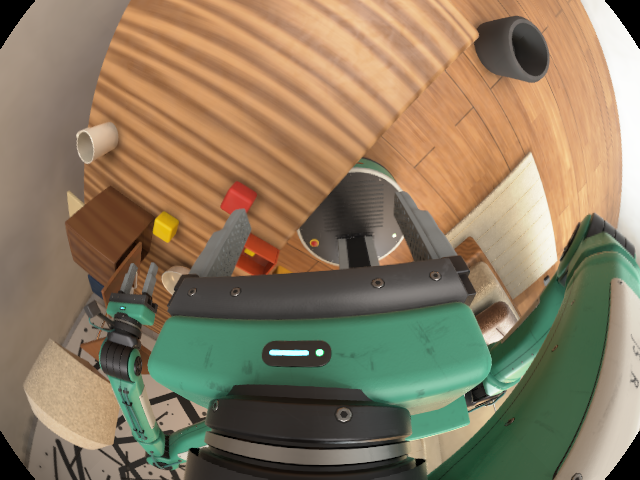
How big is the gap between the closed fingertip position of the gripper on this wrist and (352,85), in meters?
0.32

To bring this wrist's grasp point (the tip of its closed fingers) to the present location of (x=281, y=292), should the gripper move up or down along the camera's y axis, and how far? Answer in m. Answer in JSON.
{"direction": "down", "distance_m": 0.039}

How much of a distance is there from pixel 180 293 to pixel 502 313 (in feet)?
4.78

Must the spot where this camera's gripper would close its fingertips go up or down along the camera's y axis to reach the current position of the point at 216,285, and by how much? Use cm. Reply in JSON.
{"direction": "down", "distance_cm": 3.9}

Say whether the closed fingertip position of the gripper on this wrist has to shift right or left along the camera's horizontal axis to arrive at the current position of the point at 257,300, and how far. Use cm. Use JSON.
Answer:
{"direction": "left", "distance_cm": 2.1}

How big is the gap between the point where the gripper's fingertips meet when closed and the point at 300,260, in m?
1.45

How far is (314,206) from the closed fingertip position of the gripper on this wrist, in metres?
0.34

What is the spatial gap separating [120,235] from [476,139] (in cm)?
165.9

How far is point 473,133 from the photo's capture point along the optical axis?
39.09 inches

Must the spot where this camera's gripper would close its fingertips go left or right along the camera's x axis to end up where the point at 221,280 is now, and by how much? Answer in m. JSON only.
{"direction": "left", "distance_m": 0.038}

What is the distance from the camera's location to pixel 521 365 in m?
0.22

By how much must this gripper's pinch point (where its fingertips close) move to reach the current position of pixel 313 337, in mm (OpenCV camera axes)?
(-1, 49, -105)

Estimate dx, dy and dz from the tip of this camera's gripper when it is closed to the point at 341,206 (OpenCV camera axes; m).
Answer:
(0.100, -0.133, 0.861)

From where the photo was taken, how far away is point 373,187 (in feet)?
3.16

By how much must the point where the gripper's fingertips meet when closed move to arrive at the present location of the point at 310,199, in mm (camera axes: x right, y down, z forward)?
(-20, -68, 327)

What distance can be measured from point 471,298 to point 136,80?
655 mm

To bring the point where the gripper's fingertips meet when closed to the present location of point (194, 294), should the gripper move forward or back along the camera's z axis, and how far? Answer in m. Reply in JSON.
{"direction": "back", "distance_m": 0.086}

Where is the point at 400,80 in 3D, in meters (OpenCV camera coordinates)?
(0.151, -0.299, 0.328)

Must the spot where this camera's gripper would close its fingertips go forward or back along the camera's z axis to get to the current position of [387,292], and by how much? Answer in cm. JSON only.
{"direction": "back", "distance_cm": 9.5}

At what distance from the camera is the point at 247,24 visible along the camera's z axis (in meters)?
0.26
